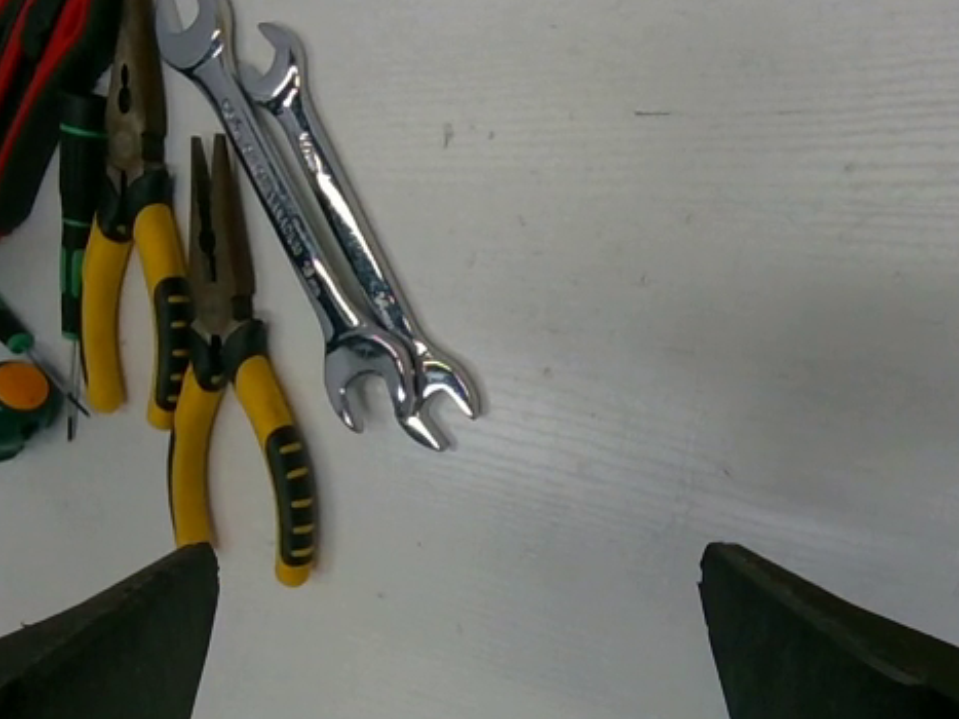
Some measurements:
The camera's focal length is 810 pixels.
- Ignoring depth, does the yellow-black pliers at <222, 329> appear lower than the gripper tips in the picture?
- No.
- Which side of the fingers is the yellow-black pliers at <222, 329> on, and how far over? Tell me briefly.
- 8.2cm left, more or less.
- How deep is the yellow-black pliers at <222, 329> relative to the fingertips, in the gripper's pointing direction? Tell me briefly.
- 13.7cm in the pointing direction.
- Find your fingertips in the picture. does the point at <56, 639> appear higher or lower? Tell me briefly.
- In the picture, the point at <56, 639> appears lower than the fingertips.
